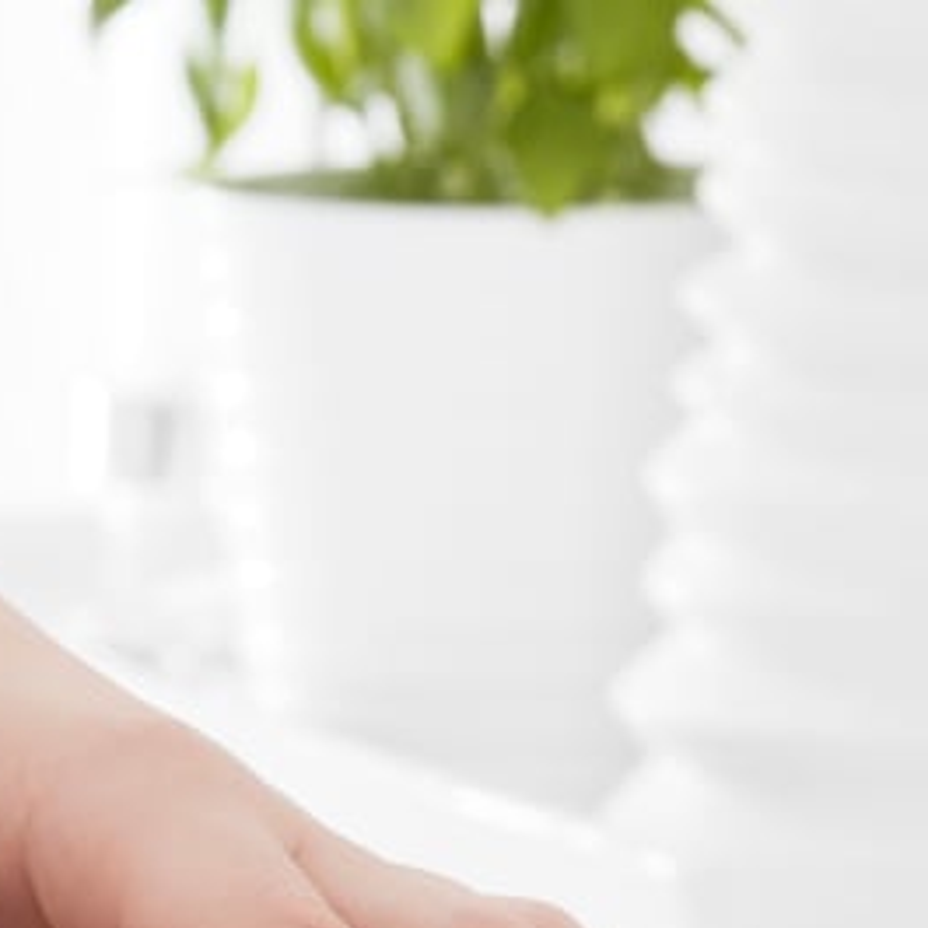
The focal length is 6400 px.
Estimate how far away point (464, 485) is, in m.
1.526
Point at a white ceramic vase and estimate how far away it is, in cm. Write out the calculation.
Position in the image: (442, 467)
Edges: (421, 208), (485, 782)
Apparent span = sqrt((485 - 421)**2 + (782 - 208)**2) = 578 px
Physical span ~ 13.9 cm
Depth = focal length * physical span / apparent span = 6400 * 13.9 / 578 = 153.9 cm
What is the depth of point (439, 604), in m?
1.539
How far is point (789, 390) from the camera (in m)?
1.380
